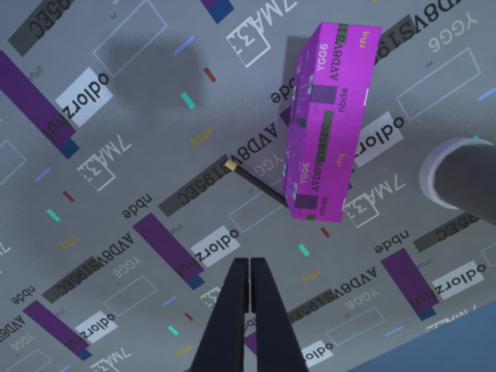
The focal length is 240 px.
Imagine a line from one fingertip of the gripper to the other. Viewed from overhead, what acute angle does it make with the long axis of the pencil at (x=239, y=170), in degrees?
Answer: approx. 36 deg
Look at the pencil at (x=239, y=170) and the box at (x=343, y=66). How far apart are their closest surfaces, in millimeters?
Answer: approx. 8 millimetres
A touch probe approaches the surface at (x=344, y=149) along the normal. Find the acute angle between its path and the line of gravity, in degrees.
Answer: approx. 0 deg
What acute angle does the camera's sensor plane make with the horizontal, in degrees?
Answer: approx. 17 deg
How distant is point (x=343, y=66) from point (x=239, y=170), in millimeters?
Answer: approx. 168 millimetres
